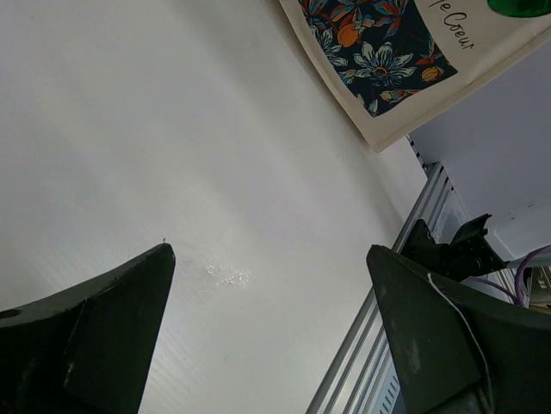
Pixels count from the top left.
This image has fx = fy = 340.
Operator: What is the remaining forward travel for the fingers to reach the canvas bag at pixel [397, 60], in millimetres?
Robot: 358 millimetres or so.
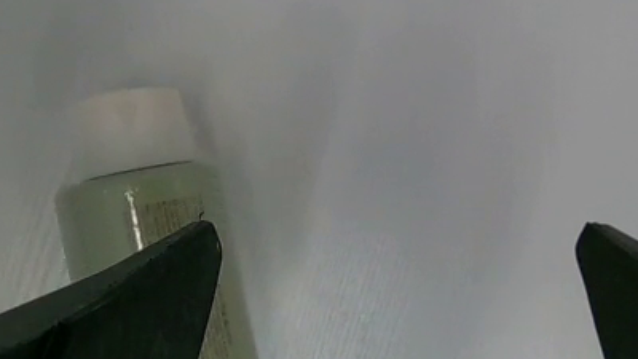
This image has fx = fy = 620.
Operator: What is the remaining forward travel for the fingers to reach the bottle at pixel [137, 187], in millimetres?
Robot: 68 millimetres or so.
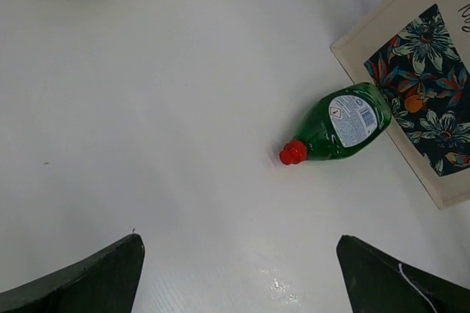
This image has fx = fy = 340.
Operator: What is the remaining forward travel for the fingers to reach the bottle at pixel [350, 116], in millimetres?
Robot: 313 millimetres or so.
